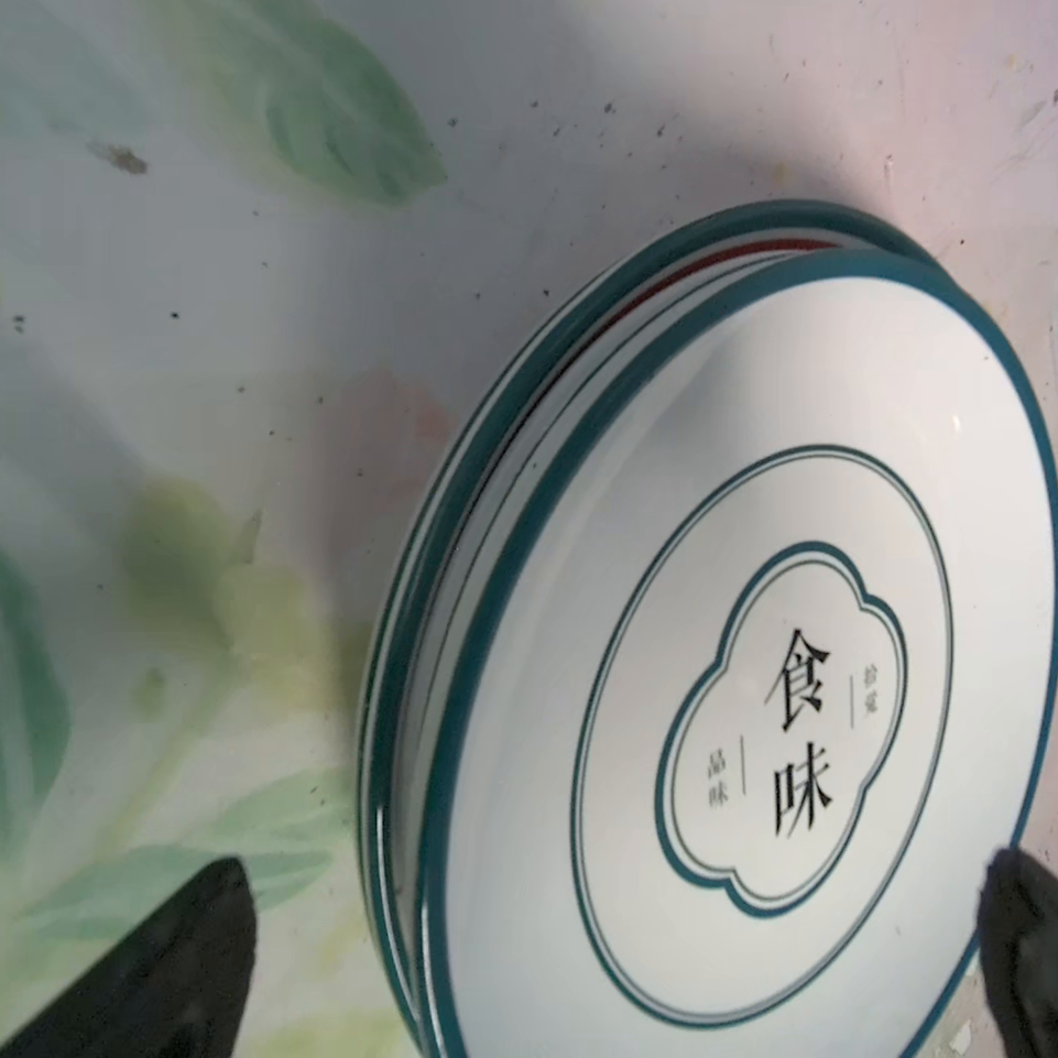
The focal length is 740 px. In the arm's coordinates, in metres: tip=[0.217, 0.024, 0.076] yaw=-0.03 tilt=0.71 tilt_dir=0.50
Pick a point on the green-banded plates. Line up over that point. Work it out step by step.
Green-banded plates: pixel (737, 606)
Going straight down, the gripper lands at: (519, 771)
Gap right in the picture ~ 0.057 m
Gap up in the picture ~ 0.010 m
Picture right, in the arm's axes = (cos(yaw), sin(yaw)) = (cos(-0.03), sin(-0.03)) = (1.000, -0.030)
Picture up, in the arm's axes = (-sin(yaw), cos(yaw)) = (0.030, 1.000)
Move = gap right * picture right + gap up * picture up = 0.057 * (1.000, -0.030) + 0.010 * (0.030, 1.000) = (0.057, 0.008) m
Target = tip + move = (0.217, 0.024) + (0.057, 0.008) = (0.274, 0.032) m
Distance to move = sqrt(0.057**2 + 0.008**2) = 0.058 m
Already lined up (within 0.02 m)? 0.058 >= 0.02, so no
